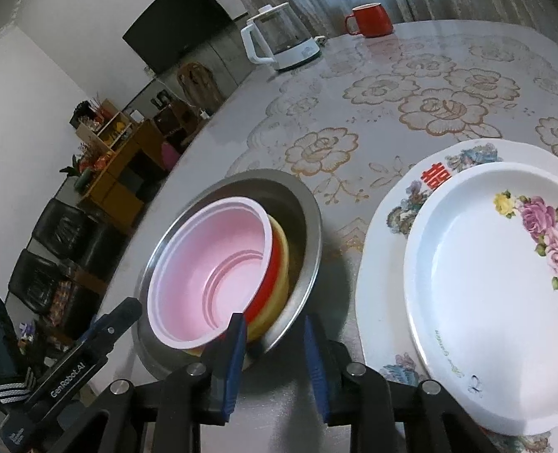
The red bowl at (269, 282) has a depth from the camera of 13.3 cm.
The spot at (371, 394) has a depth from the camera of 5.9 cm.
The spot at (152, 92) has a depth from the camera of 217.8 cm.
The white kettle at (279, 42) has a depth from the camera of 49.9 cm.
The yellow bowl at (281, 262) has a depth from the camera of 14.5 cm.
The larger decorated plate at (387, 228) has a depth from the camera of 13.4 cm.
Comparing the pink bowl at (213, 270) with the steel bowl at (308, 212), the object at greater depth is the pink bowl.
A straight line from the larger decorated plate at (387, 228) to the red bowl at (269, 282) would be 7.2 cm long.
